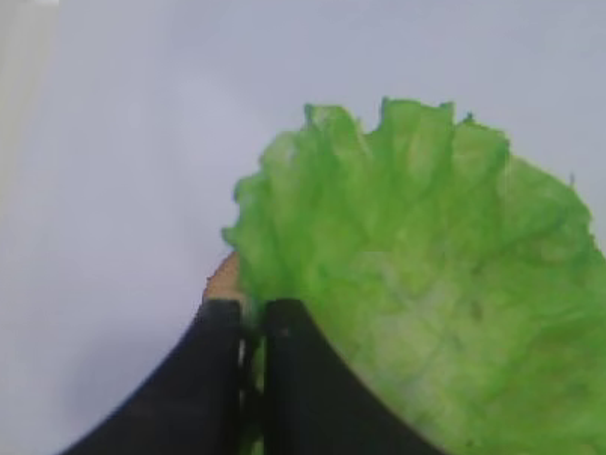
The scene depth at the leaf at (463, 274) is 156 millimeters.
From where the picture was taken, the surface at (481, 53) is about 204 millimeters away.
As the crow flies, the leaf at (463, 274) to the surface at (282, 53) is 105 millimeters.
Comparing the surface at (550, 226) and the surface at (514, 29), the smaller distance from the camera belongs to the surface at (550, 226).
Looking through the camera, the surface at (169, 27) is about 247 millimeters away.
The distance from the camera to the surface at (602, 71) comes out to 191 millimeters.
